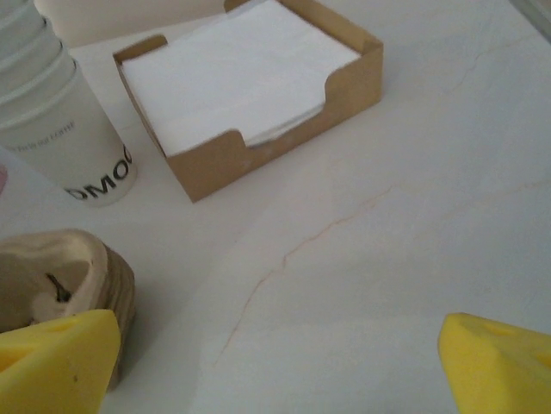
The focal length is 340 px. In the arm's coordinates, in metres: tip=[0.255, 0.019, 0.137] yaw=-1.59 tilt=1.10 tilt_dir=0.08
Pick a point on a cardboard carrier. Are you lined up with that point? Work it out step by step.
Cardboard carrier: pixel (205, 168)
Spot straight below the gripper: (319, 392)
Offset right in the picture ≈ -0.078 m
Offset up in the picture ≈ 0.159 m
Picture right, in the arm's axes = (cos(yaw), sin(yaw)) = (cos(-1.59), sin(-1.59)) = (-0.019, -1.000)
Picture up, in the arm's axes = (-sin(yaw), cos(yaw)) = (1.000, -0.019)
Move = offset right × picture right + offset up × picture up = -0.078 × (-0.019, -1.000) + 0.159 × (1.000, -0.019) = (0.160, 0.075) m
Target = tip + move = (0.255, 0.019) + (0.160, 0.075) = (0.415, 0.094) m
Distance to move = √(0.160² + 0.075²) = 0.177 m
Lined up (within 0.02 m)? 0.177 ≥ 0.02, so no
